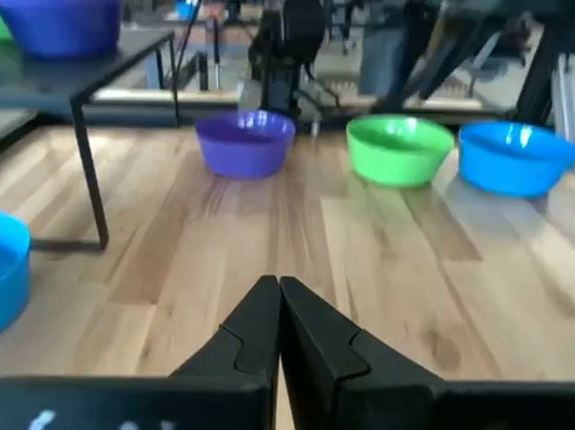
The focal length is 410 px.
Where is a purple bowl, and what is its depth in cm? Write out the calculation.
Location: (62, 29)
Edges: (10, 29), (119, 29)
Apparent span = 119 − 10 = 109 px
Real span ≈ 9.7 cm
Distance from the camera = focal length × real span / apparent span = 410 × 9.7 / 109 = 36.5 cm
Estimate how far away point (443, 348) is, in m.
0.26
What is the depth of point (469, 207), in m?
0.42
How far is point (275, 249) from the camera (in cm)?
35.4
